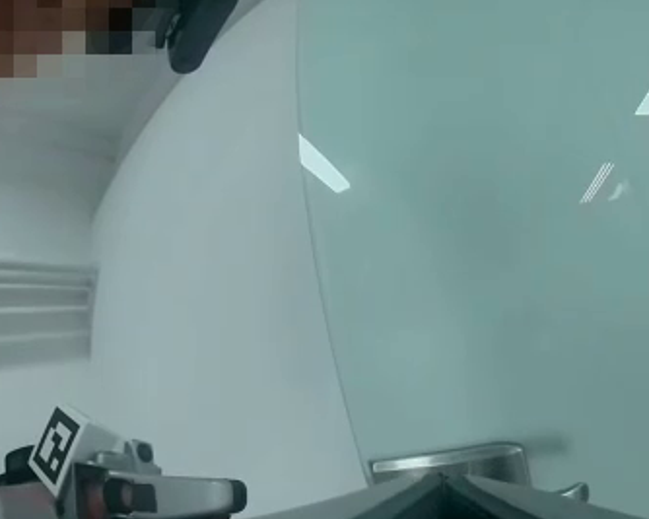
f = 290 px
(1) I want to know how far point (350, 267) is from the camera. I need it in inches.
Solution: 13.7 inches
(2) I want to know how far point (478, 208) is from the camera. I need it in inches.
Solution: 11.5 inches
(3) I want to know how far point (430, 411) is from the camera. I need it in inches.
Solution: 10.3 inches
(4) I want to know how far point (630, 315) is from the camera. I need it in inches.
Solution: 7.0 inches
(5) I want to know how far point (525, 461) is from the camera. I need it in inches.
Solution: 7.2 inches
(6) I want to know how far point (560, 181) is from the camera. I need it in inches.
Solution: 9.7 inches
